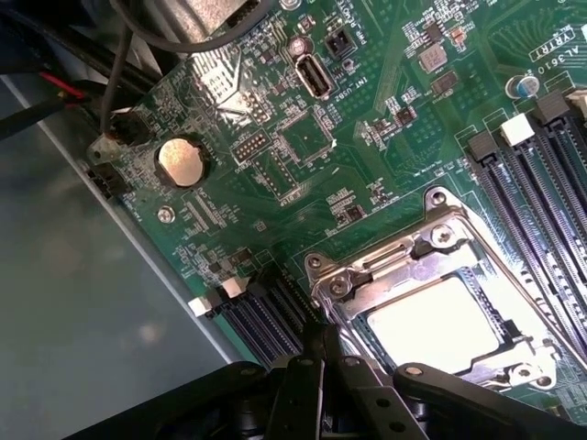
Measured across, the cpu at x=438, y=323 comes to 42 millimetres.
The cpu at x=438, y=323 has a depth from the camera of 145 millimetres.
